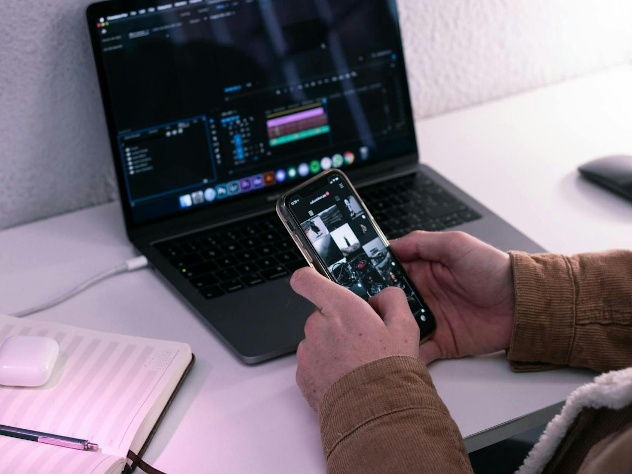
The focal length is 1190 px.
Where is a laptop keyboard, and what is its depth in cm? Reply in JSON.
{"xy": [278, 248], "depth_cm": 95.3}
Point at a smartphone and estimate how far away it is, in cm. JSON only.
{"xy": [346, 240], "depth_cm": 85.8}
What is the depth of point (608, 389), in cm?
70.7
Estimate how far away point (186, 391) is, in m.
0.82
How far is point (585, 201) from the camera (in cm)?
103.0
